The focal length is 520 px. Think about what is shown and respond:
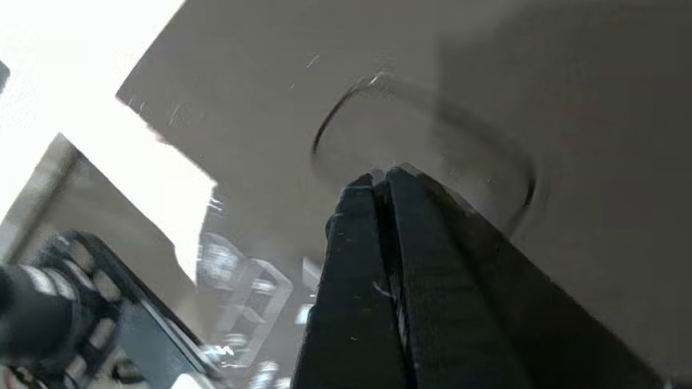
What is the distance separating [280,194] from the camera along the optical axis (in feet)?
0.570

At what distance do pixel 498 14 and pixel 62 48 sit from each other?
2.001 feet

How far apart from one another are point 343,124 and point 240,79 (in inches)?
1.79

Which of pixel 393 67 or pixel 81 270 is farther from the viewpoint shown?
pixel 81 270

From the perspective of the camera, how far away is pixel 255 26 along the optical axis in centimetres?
18.2

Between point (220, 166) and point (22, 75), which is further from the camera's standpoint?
point (22, 75)

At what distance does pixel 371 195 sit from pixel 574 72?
7.5 cm

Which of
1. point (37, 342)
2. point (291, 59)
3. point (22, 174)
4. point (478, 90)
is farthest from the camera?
point (22, 174)

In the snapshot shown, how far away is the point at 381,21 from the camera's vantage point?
0.528 feet

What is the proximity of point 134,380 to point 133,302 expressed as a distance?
69 mm

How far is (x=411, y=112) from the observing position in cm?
15.2

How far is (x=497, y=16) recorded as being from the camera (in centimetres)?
15.5

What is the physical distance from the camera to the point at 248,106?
18.1 centimetres

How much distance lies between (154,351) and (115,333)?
0.168 feet

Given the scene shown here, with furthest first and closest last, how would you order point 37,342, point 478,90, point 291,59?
point 37,342
point 291,59
point 478,90

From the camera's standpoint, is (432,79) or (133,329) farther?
(133,329)

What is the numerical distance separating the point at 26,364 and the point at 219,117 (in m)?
0.392

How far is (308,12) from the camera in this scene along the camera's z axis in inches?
6.83

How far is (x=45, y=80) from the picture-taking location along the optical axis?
24.58 inches

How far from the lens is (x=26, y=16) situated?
66.7 cm

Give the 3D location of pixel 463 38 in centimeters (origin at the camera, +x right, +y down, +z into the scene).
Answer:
(3.4, -4.5, 15.0)

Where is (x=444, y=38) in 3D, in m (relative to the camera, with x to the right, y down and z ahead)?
(0.028, -0.045, 0.152)

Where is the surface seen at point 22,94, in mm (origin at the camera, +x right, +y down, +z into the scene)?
(-397, -123, 637)
